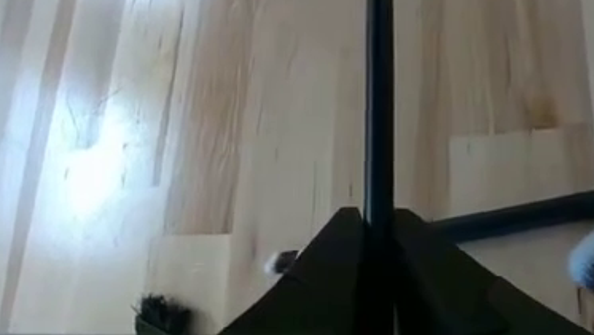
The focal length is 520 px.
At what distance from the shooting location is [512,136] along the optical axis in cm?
15.4

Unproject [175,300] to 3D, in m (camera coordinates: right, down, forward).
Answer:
(-0.048, 0.053, 0.211)

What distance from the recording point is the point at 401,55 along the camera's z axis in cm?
18.1

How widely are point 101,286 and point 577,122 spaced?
7.96 inches

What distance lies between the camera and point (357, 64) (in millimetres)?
190

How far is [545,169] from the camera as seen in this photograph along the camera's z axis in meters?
0.146

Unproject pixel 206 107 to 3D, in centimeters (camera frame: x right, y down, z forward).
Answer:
(-3.9, -2.6, 22.8)

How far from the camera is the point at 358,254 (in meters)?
0.082

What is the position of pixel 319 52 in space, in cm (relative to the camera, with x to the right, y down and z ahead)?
(0.9, -4.5, 20.2)

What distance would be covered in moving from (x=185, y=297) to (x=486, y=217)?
121 millimetres

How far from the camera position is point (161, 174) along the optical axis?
0.232 meters

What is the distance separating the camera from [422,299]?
0.246ft

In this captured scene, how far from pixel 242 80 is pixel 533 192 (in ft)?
0.411

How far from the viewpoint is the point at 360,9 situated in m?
0.196

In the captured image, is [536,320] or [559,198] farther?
[559,198]

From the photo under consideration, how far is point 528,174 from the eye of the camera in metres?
0.149

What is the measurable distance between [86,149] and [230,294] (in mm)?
120

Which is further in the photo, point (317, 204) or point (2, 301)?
point (2, 301)

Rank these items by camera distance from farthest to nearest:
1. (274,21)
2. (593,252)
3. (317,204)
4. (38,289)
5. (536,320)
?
(38,289) > (274,21) > (317,204) > (593,252) > (536,320)

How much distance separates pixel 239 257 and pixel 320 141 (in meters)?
0.054

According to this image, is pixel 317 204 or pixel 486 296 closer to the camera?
pixel 486 296

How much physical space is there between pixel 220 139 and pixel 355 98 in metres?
0.063

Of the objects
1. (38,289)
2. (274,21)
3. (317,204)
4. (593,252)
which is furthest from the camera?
(38,289)
